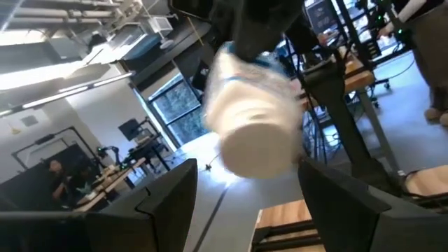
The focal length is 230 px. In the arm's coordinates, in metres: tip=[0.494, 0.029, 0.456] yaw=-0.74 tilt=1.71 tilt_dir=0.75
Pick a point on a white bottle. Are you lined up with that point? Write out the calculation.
White bottle: at (253, 109)
Going straight down, the gripper lands at: (247, 167)
Offset right in the picture ≈ 0.015 m
Offset up in the picture ≈ -0.004 m
Picture right, in the arm's axes = (cos(yaw), sin(yaw)) = (cos(-0.74), sin(-0.74)) = (0.738, -0.674)
Picture up, in the arm's axes = (-sin(yaw), cos(yaw)) = (0.674, 0.738)
Move = offset right · picture right + offset up · picture up = 0.015 · (0.738, -0.674) + (-0.004) · (0.674, 0.738) = (0.008, -0.013) m
Goal = tip + move = (0.494, 0.029) + (0.008, -0.013) = (0.502, 0.016) m
Distance to move = √(0.008² + (-0.013)²) = 0.015 m
Lined up (within 0.02 m)? 0.015 < 0.02, so yes
